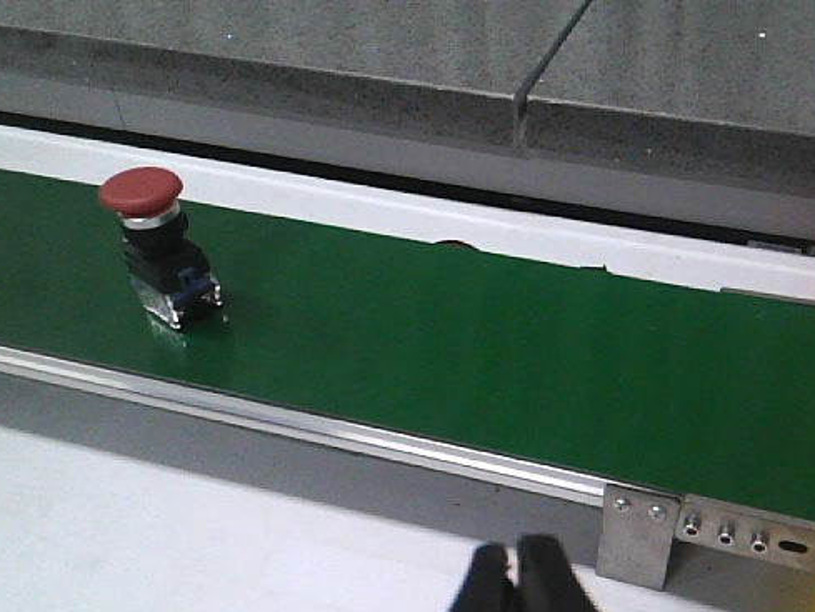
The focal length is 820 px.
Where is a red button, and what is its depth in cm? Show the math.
Location: (144, 190)
Edges: (99, 192), (179, 192)
Size in pixels = 179 - 99 = 80 px
Physical size ≈ 3.7 cm
Distance = focal length × physical size / size in pixels = 820 × 3.7 / 80 = 37.9 cm
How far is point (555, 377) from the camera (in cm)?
40.7
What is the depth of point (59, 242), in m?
0.49
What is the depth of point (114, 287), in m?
0.46
